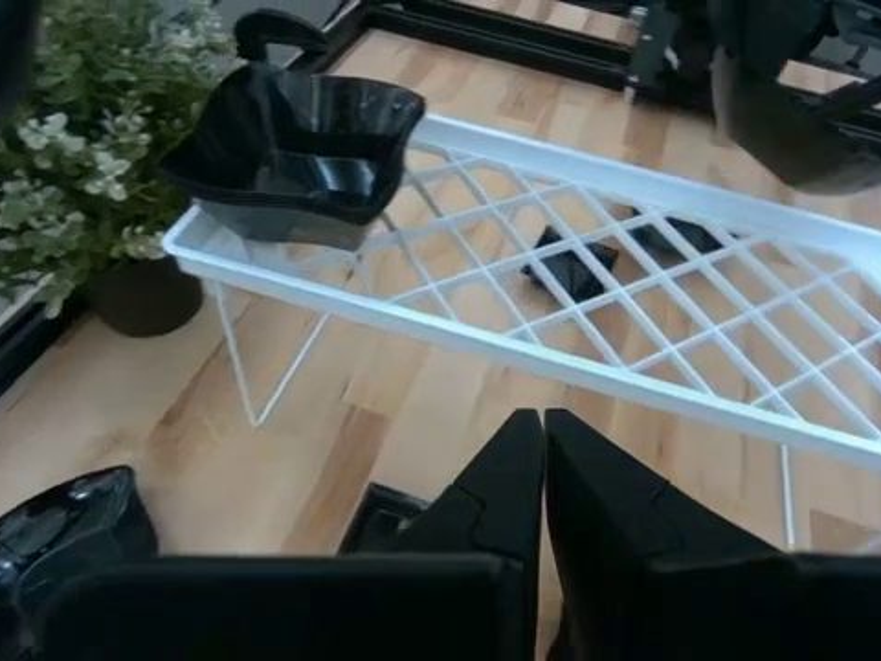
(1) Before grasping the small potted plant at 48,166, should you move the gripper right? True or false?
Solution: false
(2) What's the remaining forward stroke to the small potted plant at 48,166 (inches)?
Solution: 6.4 in
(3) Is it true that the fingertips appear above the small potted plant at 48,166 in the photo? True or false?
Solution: false
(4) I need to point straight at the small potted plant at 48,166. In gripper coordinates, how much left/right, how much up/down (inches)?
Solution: left: 7.9 in, up: 1.5 in
